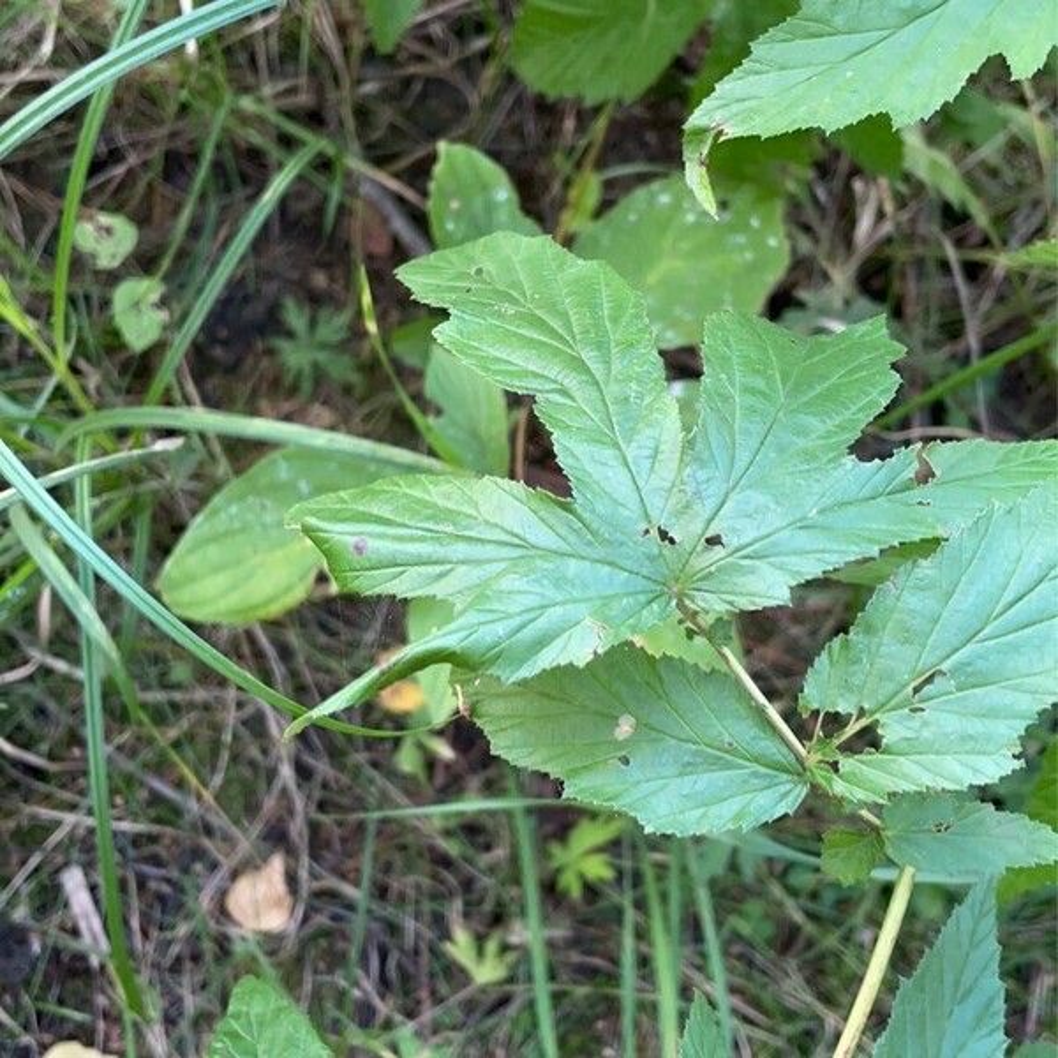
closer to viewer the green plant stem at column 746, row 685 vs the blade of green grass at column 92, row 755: the green plant stem
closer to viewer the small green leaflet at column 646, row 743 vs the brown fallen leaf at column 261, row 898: the small green leaflet
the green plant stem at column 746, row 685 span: 4.3 centimeters
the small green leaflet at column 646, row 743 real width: 3.4 centimeters
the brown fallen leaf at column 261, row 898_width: 2.5 centimeters
